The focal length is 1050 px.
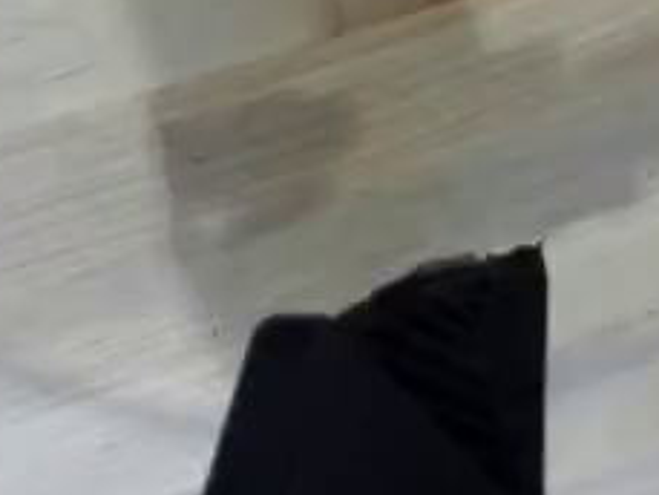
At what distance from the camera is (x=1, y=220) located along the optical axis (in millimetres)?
353

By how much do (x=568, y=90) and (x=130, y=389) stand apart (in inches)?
7.15

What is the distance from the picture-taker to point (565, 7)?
0.355 meters

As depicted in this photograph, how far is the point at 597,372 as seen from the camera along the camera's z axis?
1.319ft

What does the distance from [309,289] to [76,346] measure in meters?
0.076

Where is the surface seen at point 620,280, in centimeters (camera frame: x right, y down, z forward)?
(11.1, 1.3, 39.1)

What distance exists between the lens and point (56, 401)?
0.374 metres

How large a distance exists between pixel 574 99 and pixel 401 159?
2.60 inches

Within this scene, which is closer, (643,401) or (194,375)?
(194,375)

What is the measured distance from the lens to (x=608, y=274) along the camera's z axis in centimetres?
38.9

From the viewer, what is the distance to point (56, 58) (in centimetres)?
34.0

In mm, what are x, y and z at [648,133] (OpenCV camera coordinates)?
(118, -42, 373)

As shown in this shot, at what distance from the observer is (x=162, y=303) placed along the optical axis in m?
0.369

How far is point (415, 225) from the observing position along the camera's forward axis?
37.3 cm

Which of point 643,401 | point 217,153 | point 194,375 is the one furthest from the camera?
point 643,401

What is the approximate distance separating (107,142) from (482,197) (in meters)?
0.125

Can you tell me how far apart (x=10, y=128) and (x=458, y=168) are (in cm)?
14.2

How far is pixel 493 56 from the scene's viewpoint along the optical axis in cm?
35.7

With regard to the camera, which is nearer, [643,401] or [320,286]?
[320,286]

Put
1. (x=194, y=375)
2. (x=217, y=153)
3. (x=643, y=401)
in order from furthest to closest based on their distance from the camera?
(x=643, y=401), (x=194, y=375), (x=217, y=153)

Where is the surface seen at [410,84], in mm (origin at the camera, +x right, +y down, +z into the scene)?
(28, -55, 356)

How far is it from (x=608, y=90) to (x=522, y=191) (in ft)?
0.158
